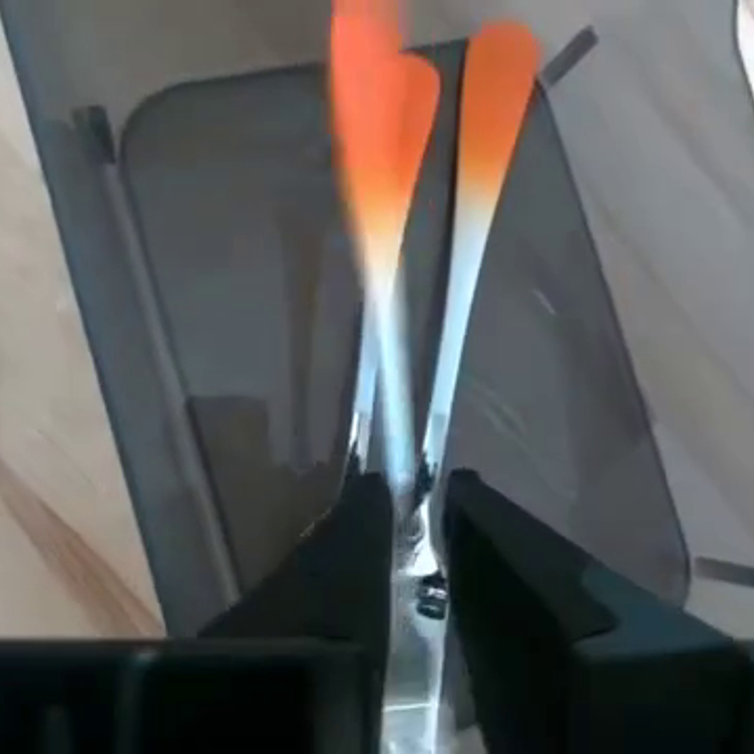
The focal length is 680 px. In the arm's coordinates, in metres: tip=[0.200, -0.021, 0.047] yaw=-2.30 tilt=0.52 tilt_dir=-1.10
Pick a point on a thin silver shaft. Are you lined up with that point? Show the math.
Thin silver shaft: pixel (398, 426)
Where the gripper would land: (350, 485)
Error right in the image ≈ 0.009 m
Error up in the image ≈ 0.015 m
Image right, in the arm's axes = (cos(yaw), sin(yaw)) = (cos(-2.30), sin(-2.30)) = (-0.666, -0.746)
Image up, in the arm's axes = (-sin(yaw), cos(yaw)) = (0.746, -0.666)
Move = error right × image right + error up × image up = 0.009 × (-0.666, -0.746) + 0.015 × (0.746, -0.666) = (0.005, -0.017) m
New position = tip + move = (0.200, -0.021) + (0.005, -0.017) = (0.205, -0.038) m
Length of the move = √(0.005² + (-0.017)²) = 0.018 m
Lined up (within 0.02 m)? 0.018 < 0.02, so yes
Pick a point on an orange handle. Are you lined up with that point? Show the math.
Orange handle: pixel (375, 114)
Where the gripper would land: (350, 485)
Error right in the image ≈ 0.004 m
Error up in the image ≈ 0.096 m
Image right, in the arm's axes = (cos(yaw), sin(yaw)) = (cos(-2.30), sin(-2.30)) = (-0.666, -0.746)
Image up, in the arm's axes = (-sin(yaw), cos(yaw)) = (0.746, -0.666)
Move = error right × image right + error up × image up = 0.004 × (-0.666, -0.746) + 0.096 × (0.746, -0.666) = (0.069, -0.067) m
New position = tip + move = (0.200, -0.021) + (0.069, -0.067) = (0.269, -0.088) m
Length of the move = √(0.069² + (-0.067)²) = 0.096 m
Lined up (within 0.02 m)? 0.096 ≥ 0.02, so no
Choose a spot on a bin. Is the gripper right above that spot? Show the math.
Bin: pixel (637, 422)
Where the gripper would land: (350, 485)
Error right in the image ≈ 0.083 m
Error up in the image ≈ 0.018 m
Image right, in the arm's axes = (cos(yaw), sin(yaw)) = (cos(-2.30), sin(-2.30)) = (-0.666, -0.746)
Image up, in the arm's axes = (-sin(yaw), cos(yaw)) = (0.746, -0.666)
Move = error right × image right + error up × image up = 0.083 × (-0.666, -0.746) + 0.018 × (0.746, -0.666) = (-0.042, -0.074) m
New position = tip + move = (0.200, -0.021) + (-0.042, -0.074) = (0.158, -0.095) m
Length of the move = √((-0.042)² + (-0.074)²) = 0.085 m
Lined up (within 0.02 m)? 0.085 ≥ 0.02, so no
